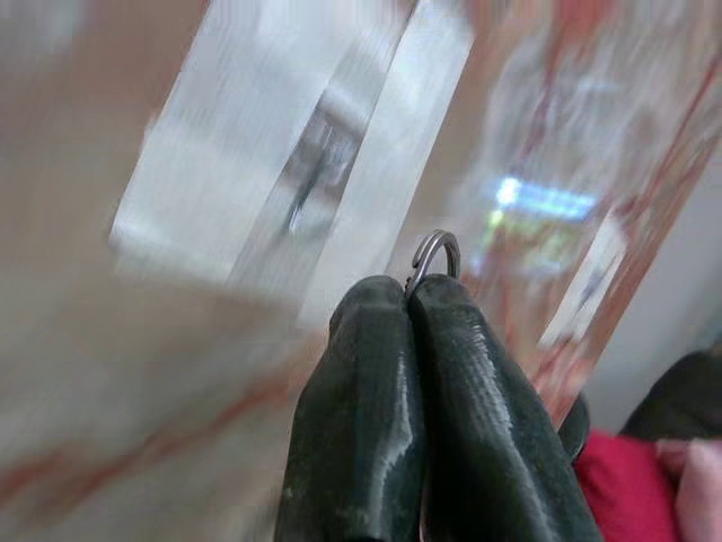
Find the depth of the spot at (x=616, y=116). approximately 261 mm
Which sits closer to the camera, the spot at (x=21, y=268) or the spot at (x=212, y=303), in this frame? the spot at (x=21, y=268)
Need depth of the spot at (x=89, y=471) from the camera. approximately 120 mm
Now determine: the spot at (x=493, y=136) or the spot at (x=385, y=72), which is farther from the camera? the spot at (x=493, y=136)
Tell me if the spot at (x=291, y=104) is beyond 80 mm from the camera. yes
